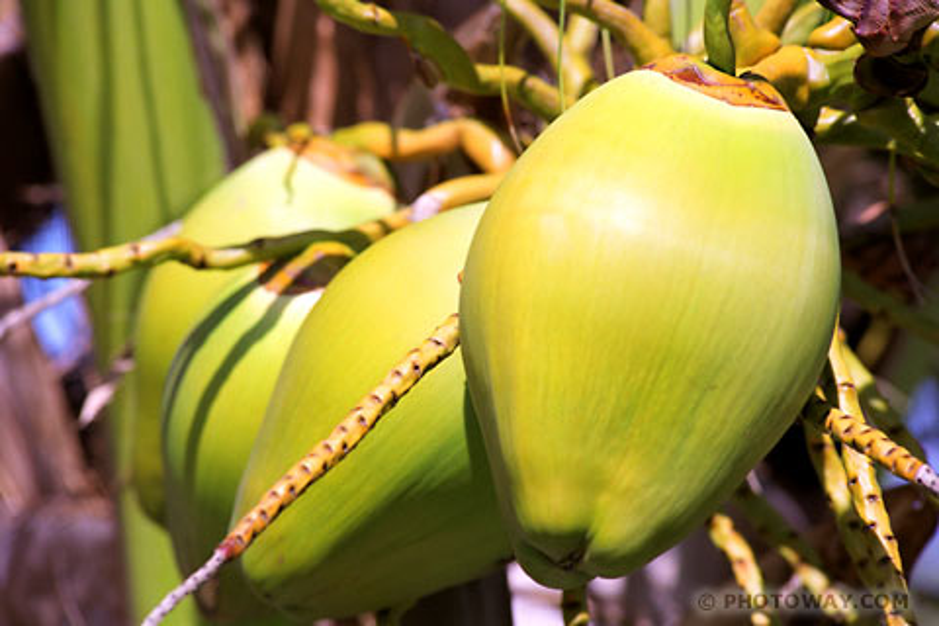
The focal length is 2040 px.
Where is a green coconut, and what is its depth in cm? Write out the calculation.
Location: (644, 312)
Endpoints: (558, 585), (718, 73)
Size in pixels = sqrt((718 - 558)^2 + (585 - 73)^2) = 536 px
True size: about 23.5 cm
Distance = focal length * true size / size in pixels = 2040 * 23.5 / 536 = 89.4 cm
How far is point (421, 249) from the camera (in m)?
1.028
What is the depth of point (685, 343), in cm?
88.3
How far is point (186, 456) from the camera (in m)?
1.128
